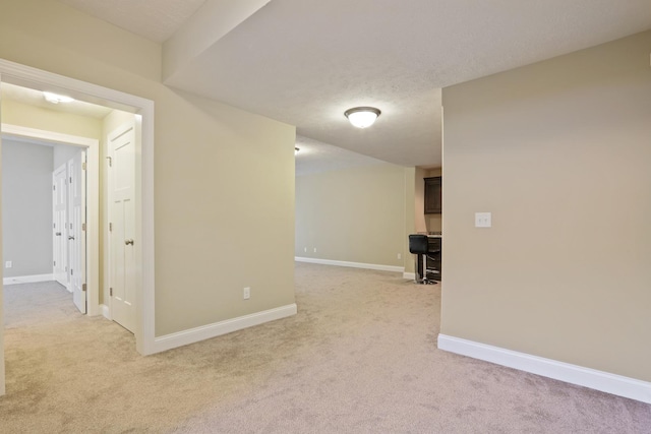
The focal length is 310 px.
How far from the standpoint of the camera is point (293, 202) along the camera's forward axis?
12.8ft

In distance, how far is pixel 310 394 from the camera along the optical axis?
1994 millimetres

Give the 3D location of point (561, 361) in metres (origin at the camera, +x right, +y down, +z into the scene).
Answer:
(1.66, 1.02, 2.21)

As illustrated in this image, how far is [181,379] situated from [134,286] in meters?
1.19

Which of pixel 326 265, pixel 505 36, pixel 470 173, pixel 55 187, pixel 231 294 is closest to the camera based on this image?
pixel 505 36

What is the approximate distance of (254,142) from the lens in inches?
136

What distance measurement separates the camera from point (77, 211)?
4039 mm

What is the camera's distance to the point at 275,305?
3.62m

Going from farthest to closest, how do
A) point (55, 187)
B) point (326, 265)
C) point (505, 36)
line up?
point (326, 265) > point (55, 187) > point (505, 36)

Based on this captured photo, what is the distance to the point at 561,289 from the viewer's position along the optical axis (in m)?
2.23

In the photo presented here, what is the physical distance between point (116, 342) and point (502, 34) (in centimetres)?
388

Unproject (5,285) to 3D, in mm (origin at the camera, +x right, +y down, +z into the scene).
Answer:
(-5475, 1166, 5383)

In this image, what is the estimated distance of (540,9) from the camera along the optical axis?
171cm

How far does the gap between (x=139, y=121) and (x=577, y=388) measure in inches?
149

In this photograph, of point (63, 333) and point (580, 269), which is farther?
point (63, 333)

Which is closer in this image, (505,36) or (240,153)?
(505,36)

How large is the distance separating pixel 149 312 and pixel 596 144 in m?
3.56

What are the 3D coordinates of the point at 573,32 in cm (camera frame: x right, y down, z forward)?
(152, -113, 192)

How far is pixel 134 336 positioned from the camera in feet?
9.87

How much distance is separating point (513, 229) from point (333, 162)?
5098mm

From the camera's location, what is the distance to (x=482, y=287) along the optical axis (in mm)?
2570

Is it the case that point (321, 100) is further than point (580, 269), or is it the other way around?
point (321, 100)

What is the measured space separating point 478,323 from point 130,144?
12.0ft
